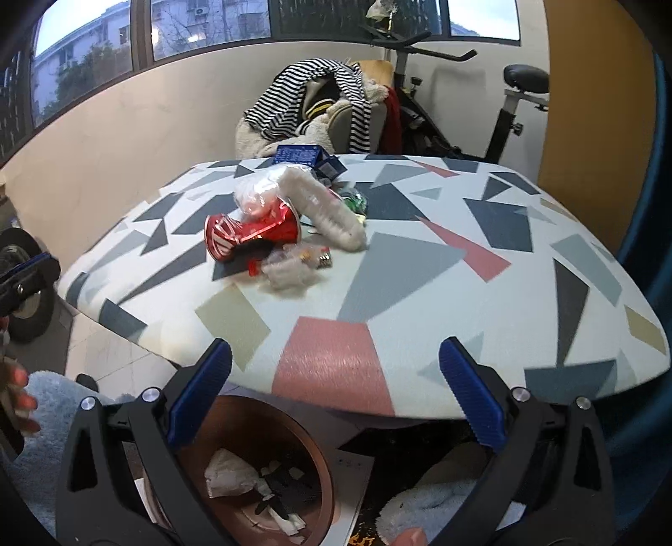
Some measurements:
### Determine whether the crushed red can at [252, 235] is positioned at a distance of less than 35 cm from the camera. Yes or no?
yes

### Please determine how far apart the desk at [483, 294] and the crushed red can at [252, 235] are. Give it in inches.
~8.6 in

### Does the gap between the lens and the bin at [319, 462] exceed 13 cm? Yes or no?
yes

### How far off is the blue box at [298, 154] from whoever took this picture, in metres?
~0.386 m

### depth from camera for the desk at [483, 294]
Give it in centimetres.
~20.5 cm

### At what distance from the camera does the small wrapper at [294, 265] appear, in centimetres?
~22.8 cm

